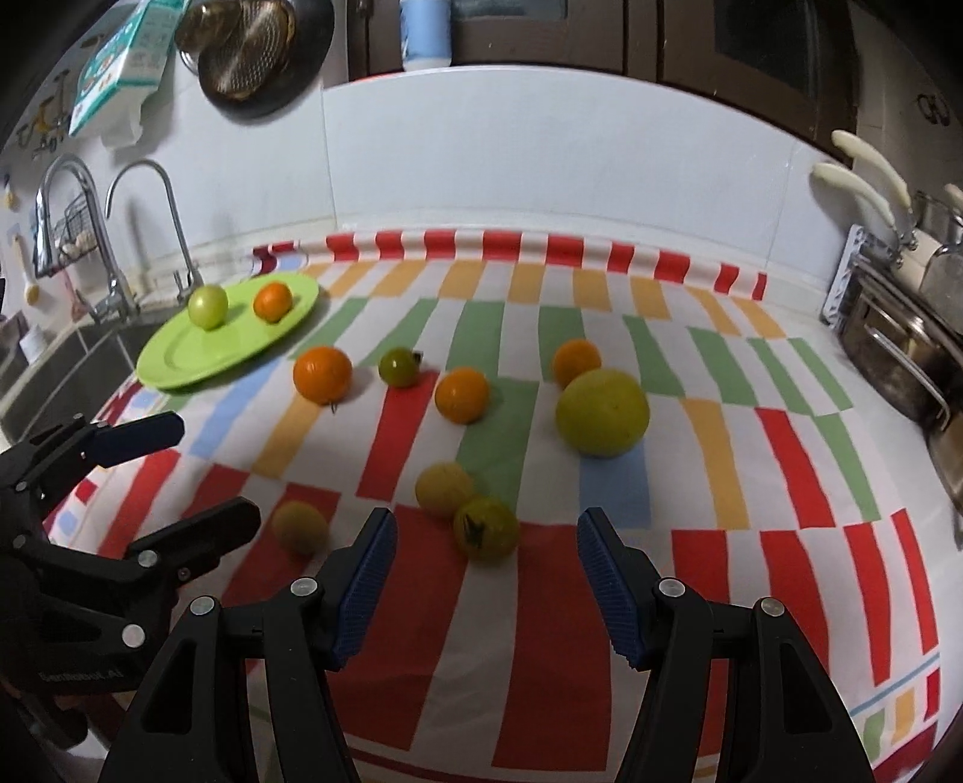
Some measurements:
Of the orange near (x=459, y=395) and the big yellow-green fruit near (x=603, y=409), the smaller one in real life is the orange.
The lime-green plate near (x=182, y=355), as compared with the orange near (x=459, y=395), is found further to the left in the image.
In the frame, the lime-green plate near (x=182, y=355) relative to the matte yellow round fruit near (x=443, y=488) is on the left.
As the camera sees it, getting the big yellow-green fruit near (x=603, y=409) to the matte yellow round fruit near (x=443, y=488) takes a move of 8 centimetres to the left, 4 centimetres down and 1 centimetre back.
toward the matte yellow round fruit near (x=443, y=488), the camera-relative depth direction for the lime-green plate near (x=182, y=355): closer
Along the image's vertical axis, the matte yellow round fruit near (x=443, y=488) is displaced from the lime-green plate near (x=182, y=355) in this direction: down.
